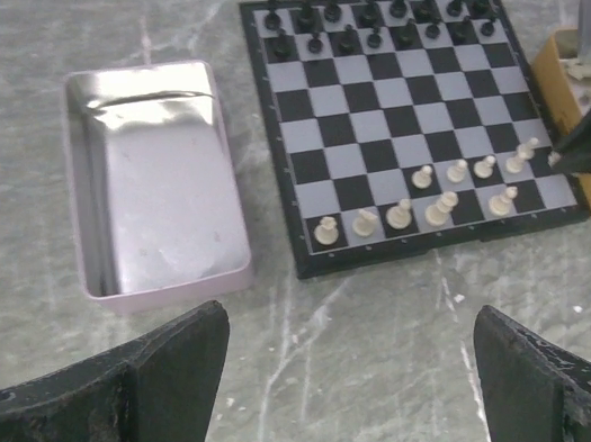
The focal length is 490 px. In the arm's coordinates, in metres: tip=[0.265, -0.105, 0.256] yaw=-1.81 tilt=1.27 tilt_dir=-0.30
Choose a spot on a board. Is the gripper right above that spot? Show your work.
Board: pixel (385, 110)
Going straight down, the gripper lands at: (304, 393)
Gap right in the image ≈ 0.060 m
Gap up in the image ≈ 0.256 m
Image right, in the arm's axes = (cos(yaw), sin(yaw)) = (cos(-1.81), sin(-1.81)) = (-0.237, -0.972)
Image up, in the arm's axes = (-sin(yaw), cos(yaw)) = (0.972, -0.237)
Move = gap right × image right + gap up × image up = 0.060 × (-0.237, -0.972) + 0.256 × (0.972, -0.237) = (0.235, -0.119) m
Goal = tip + move = (0.265, -0.105) + (0.235, -0.119) = (0.500, -0.224) m
Length of the move = √(0.235² + (-0.119)²) = 0.263 m
Lined up (within 0.02 m)? 0.263 ≥ 0.02, so no
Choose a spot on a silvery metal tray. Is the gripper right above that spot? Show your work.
Silvery metal tray: pixel (162, 249)
Going straight down, the gripper lands at: (304, 393)
Gap right in the image ≈ -0.121 m
Gap up in the image ≈ 0.109 m
Image right, in the arm's axes = (cos(yaw), sin(yaw)) = (cos(-1.81), sin(-1.81)) = (-0.237, -0.972)
Image up, in the arm's axes = (-sin(yaw), cos(yaw)) = (0.972, -0.237)
Move = gap right × image right + gap up × image up = -0.121 × (-0.237, -0.972) + 0.109 × (0.972, -0.237) = (0.135, 0.092) m
Goal = tip + move = (0.265, -0.105) + (0.135, 0.092) = (0.400, -0.013) m
Length of the move = √(0.135² + 0.092²) = 0.163 m
Lined up (within 0.02 m)? 0.163 ≥ 0.02, so no
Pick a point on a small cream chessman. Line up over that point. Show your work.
Small cream chessman: pixel (438, 212)
Going straight down, the gripper lands at: (304, 393)
Gap right in the image ≈ 0.104 m
Gap up in the image ≈ 0.150 m
Image right, in the arm's axes = (cos(yaw), sin(yaw)) = (cos(-1.81), sin(-1.81)) = (-0.237, -0.972)
Image up, in the arm's axes = (-sin(yaw), cos(yaw)) = (0.972, -0.237)
Move = gap right × image right + gap up × image up = 0.104 × (-0.237, -0.972) + 0.150 × (0.972, -0.237) = (0.121, -0.137) m
Goal = tip + move = (0.265, -0.105) + (0.121, -0.137) = (0.386, -0.242) m
Length of the move = √(0.121² + (-0.137)²) = 0.183 m
Lined up before the move (within 0.02 m)? 0.183 ≥ 0.02, so no
